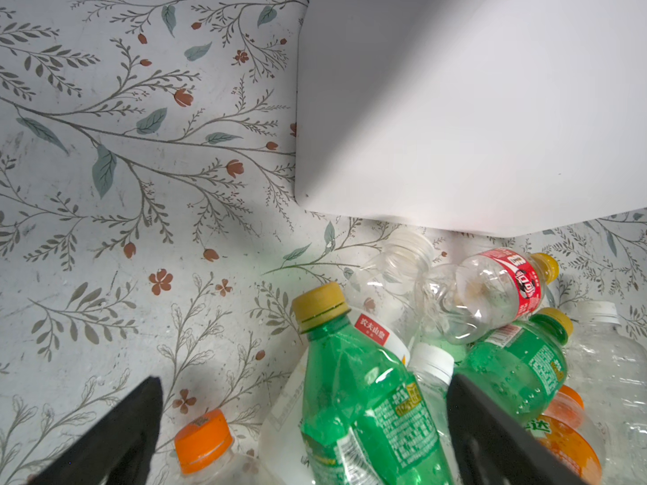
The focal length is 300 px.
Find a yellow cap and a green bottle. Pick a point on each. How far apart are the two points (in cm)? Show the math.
Yellow cap: at (319, 304), depth ≈ 16.3 cm
Green bottle: at (366, 428), depth ≈ 15.2 cm
Offset in the image plane ≈ 6.1 cm
Depth offset = 16.3 - 15.2 = 1.1 cm
Straight-line distance = √(offset in the image plane² + depth offset²) = √(6.1² + 1.1²) = 6.2 cm
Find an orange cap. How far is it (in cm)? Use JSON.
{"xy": [203, 439], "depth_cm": 17.2}
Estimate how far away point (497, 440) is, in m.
0.071
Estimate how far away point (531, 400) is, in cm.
22.8
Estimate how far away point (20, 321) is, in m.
0.190
